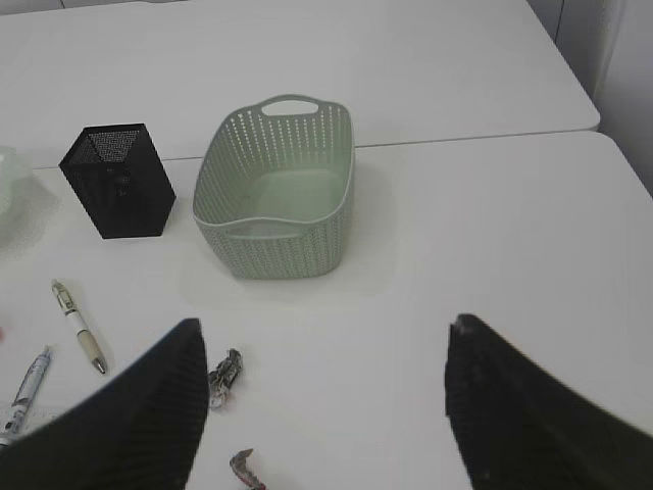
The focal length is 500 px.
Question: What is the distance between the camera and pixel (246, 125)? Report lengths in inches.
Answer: 23.7 inches

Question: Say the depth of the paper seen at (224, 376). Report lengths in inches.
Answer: 16.8 inches

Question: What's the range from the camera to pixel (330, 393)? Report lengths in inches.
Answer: 16.7 inches

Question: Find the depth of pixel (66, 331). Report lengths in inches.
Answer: 19.7 inches

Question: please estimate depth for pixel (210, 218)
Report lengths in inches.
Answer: 20.4 inches

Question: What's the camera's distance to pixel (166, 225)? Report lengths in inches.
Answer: 23.6 inches

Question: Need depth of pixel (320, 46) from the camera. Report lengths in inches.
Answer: 35.2 inches

